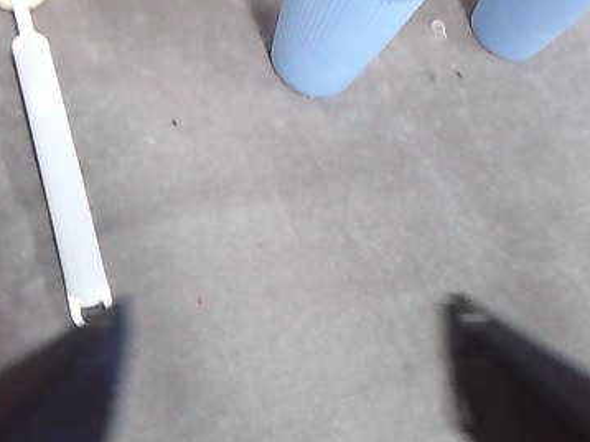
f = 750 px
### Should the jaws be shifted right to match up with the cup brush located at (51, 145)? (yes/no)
no

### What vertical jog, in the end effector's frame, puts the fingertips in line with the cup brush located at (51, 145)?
down: 4.8 cm

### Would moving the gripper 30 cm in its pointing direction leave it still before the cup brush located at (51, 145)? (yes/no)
no

